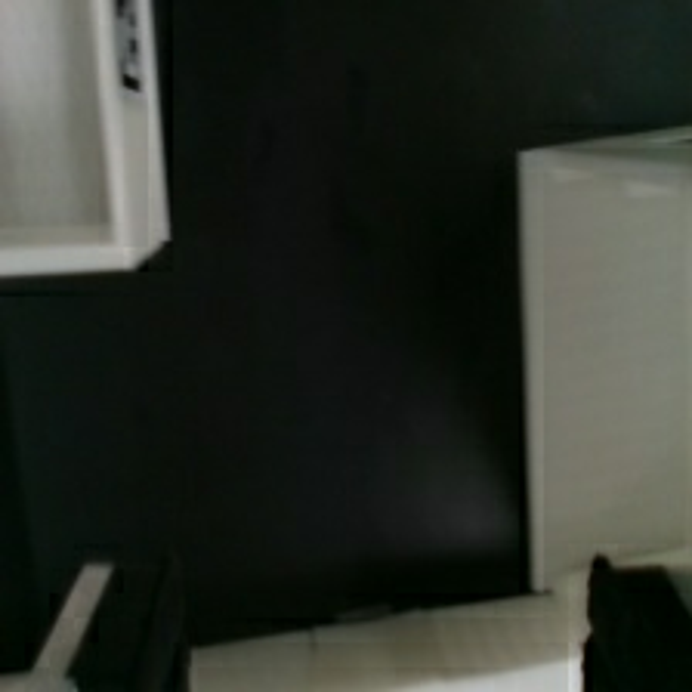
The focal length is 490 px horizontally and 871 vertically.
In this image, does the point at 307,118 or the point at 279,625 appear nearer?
the point at 307,118

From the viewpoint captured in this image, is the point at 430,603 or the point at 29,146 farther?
the point at 430,603

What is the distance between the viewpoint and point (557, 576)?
0.231 m

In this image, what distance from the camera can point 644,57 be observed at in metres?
0.203

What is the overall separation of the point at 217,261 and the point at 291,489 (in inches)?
2.51

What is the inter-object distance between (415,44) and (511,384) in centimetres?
9.2

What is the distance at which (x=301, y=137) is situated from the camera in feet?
0.640

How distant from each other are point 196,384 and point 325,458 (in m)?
0.058

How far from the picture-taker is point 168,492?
0.687 feet

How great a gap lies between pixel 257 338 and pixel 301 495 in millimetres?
44

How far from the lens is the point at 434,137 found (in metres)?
0.200

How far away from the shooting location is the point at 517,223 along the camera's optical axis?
0.207m

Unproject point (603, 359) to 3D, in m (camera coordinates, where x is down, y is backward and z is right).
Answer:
(0.005, -0.219, 0.113)

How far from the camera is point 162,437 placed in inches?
8.11

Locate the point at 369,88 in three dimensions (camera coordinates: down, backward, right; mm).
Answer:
(-57, -195, 7)

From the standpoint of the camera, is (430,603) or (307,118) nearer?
(307,118)

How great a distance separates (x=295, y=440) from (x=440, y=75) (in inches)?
4.12

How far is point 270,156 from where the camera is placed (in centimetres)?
19.5

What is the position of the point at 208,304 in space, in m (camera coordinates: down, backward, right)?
(-0.008, -0.200, -0.058)

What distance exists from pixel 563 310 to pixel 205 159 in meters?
0.155

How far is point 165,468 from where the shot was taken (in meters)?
0.208
